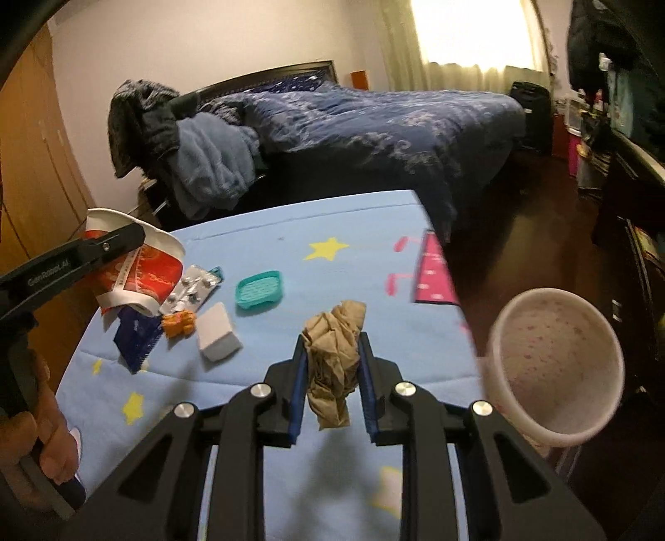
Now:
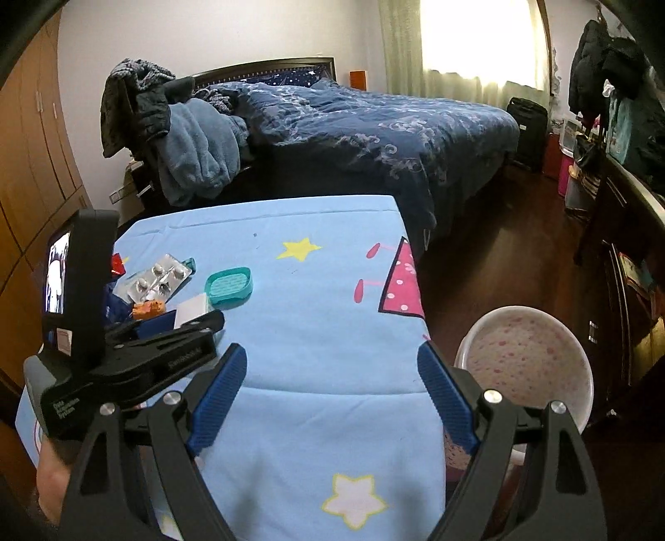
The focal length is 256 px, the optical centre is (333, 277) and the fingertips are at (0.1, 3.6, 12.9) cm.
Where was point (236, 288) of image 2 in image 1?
[268, 292]
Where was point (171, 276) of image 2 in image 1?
[199, 286]
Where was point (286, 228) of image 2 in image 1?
[310, 229]
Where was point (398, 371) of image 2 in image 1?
[439, 359]
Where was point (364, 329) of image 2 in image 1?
[401, 321]
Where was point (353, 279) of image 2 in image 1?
[383, 274]
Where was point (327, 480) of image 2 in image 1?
[375, 473]
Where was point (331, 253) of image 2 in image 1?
[359, 250]
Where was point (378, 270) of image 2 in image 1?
[408, 262]
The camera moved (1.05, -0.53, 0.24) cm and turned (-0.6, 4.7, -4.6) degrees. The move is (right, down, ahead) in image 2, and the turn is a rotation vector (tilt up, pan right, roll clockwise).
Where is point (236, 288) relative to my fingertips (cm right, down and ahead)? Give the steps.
In image 1: (268, 292)
Lens distortion: small
Without the rotation = (268, 292) rotated by (0.6, -4.7, 4.6) degrees = (244, 283)
Shift in x = 244 - 236 = 8 px, too small to triangulate
Estimated depth ~ 24.3 cm
Right of the camera ~ -9.7 cm
Down from the camera ~ 1.2 cm
Offset = (right, down, depth) - fingertips = (-9.7, 1.2, 24.3) - (0.1, 3.6, 12.9) = (-9.8, -2.4, 11.4) cm
Would the fingertips close on that exact spot? no
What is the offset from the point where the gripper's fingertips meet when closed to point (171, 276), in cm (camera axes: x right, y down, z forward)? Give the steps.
In image 1: (199, 286)
Lens distortion: too large to triangulate
Estimated depth ~ 26.5 cm
Right of the camera ~ -19.7 cm
Down from the camera ~ -0.1 cm
Offset = (right, down, depth) - fingertips = (-19.7, -0.1, 26.5) - (0.1, 3.6, 12.9) = (-19.8, -3.7, 13.6) cm
Would the fingertips close on that exact spot? no
